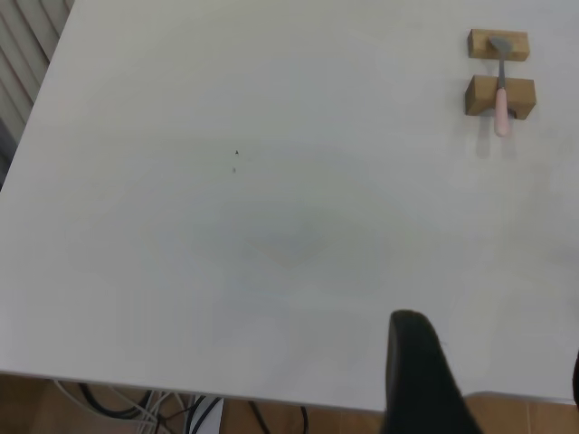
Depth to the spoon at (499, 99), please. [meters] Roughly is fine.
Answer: The depth is 0.55 meters.
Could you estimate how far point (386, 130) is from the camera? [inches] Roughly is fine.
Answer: Its depth is about 23 inches.
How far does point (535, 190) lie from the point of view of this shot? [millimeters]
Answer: I'd say 548 millimeters.
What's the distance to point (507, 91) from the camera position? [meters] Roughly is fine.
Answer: Looks like 0.56 meters.
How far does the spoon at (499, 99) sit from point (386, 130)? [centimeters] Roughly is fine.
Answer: 11 centimeters or so.
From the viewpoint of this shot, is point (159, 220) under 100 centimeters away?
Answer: yes
